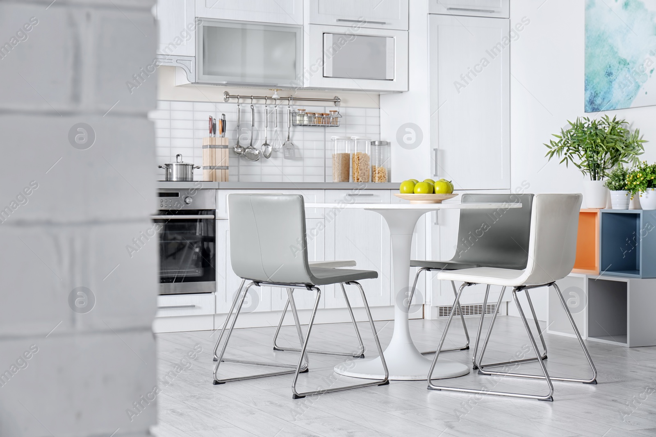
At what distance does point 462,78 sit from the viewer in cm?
484

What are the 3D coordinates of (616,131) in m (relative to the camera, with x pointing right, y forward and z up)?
(1.63, 4.02, 0.49)

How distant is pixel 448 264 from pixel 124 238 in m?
3.18

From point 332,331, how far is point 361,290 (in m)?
1.47

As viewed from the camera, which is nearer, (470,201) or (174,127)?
(470,201)

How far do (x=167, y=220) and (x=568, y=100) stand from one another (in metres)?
2.63

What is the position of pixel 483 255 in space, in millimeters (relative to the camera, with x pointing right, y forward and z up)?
(800, 3654, -192)

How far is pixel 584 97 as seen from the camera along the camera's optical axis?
174 inches

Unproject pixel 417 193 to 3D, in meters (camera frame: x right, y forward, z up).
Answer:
(0.38, 2.98, 0.10)

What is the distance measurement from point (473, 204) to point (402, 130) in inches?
91.4

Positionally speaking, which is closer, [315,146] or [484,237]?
[484,237]

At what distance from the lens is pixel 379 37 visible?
4.85 metres

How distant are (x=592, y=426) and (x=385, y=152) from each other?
10.3 feet

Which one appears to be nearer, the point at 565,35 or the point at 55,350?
the point at 55,350

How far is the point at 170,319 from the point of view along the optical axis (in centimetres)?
434

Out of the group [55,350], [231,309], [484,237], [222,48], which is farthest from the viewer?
[222,48]

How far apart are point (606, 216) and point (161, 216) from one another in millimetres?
2546

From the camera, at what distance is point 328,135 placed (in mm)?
5223

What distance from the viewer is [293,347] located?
3801 millimetres

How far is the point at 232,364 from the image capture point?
3.39 meters

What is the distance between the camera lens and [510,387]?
9.55 feet

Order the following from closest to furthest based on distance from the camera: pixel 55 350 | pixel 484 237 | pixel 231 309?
1. pixel 55 350
2. pixel 231 309
3. pixel 484 237

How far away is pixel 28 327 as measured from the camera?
1.28ft
